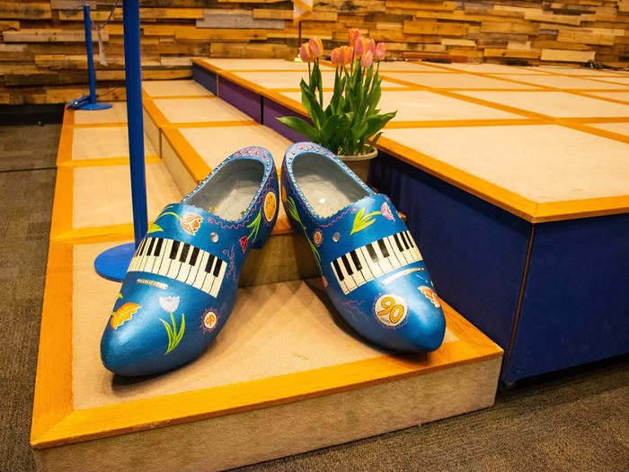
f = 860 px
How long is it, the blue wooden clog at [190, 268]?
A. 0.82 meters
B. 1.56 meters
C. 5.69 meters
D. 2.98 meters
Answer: A. 0.82 meters
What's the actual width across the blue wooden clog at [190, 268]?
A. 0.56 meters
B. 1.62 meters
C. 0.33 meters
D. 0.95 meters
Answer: C. 0.33 meters
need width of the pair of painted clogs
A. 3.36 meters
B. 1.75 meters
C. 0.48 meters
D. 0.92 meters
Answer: D. 0.92 meters
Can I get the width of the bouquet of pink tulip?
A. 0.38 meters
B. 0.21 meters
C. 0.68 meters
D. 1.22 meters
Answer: A. 0.38 meters
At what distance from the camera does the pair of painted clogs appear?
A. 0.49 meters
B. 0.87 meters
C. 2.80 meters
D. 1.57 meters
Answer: C. 2.80 meters
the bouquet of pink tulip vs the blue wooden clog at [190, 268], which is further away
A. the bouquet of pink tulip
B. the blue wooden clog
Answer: A. the bouquet of pink tulip
